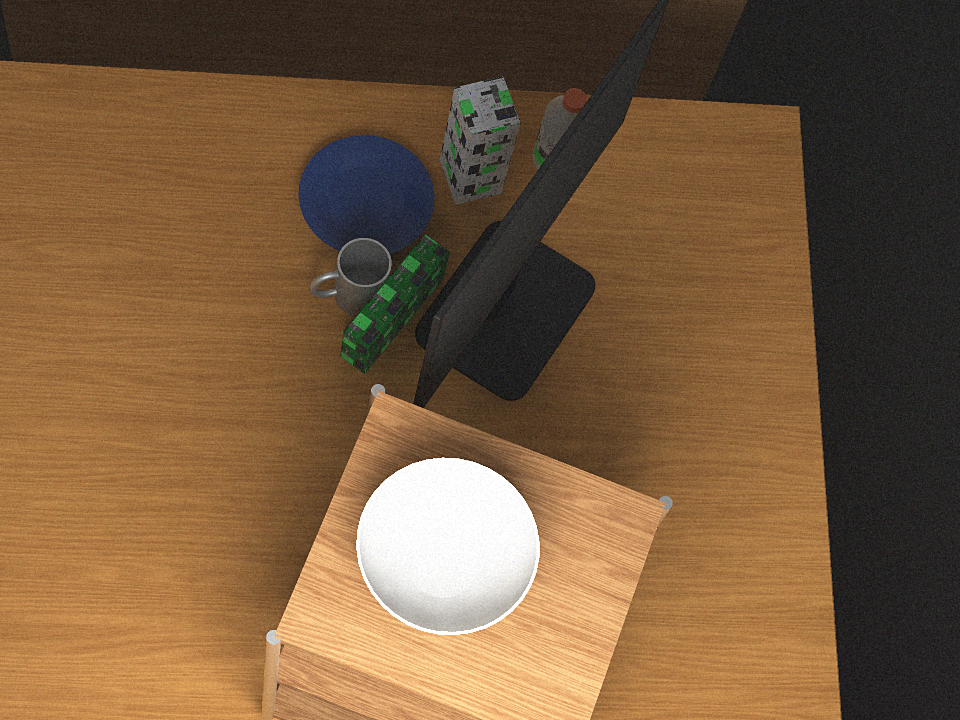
| straight-line distance the bowl seen at (447, 546) to the plate seen at (366, 193) | 72 cm |
| straight-line distance the monitor seen at (546, 276) to the box seen at (479, 139) | 23 cm |
| straight-line distance the spot at (863, 366) to the spot at (381, 259) | 111 cm |
| straight-line distance the spot at (353, 137) to the spot at (467, 369) | 36 cm |
| straight-line distance the spot at (926, 603) to the spot at (701, 242) | 86 cm |
| further back: the bowl seen at (447, 546) or the box seen at (479, 139) | the box |
